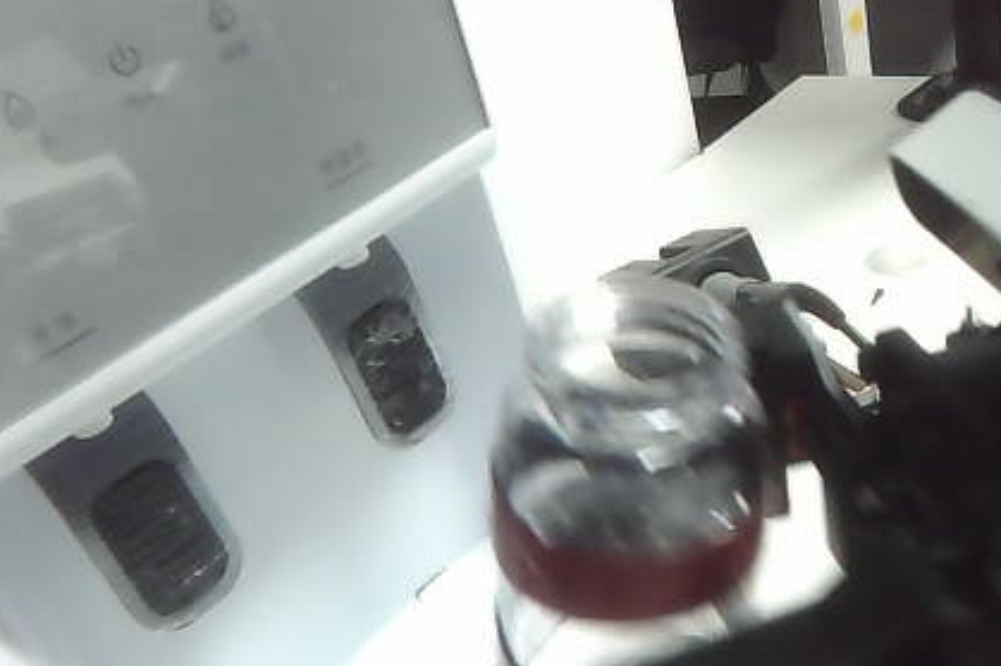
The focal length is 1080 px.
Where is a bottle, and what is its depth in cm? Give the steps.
Location: (624, 519)
Edge pixels: (493, 514), (760, 527)
Apparent size = √((760 - 493)² + (527 - 514)²) = 267 px
Real size ≈ 5.5 cm
Distance from the camera = focal length · real size / apparent size = 1080 · 5.5 / 267 = 22.2 cm
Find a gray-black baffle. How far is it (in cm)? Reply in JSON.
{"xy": [395, 359], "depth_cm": 39.3}
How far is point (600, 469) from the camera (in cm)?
21.3
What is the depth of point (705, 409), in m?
0.215
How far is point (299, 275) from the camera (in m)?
0.339
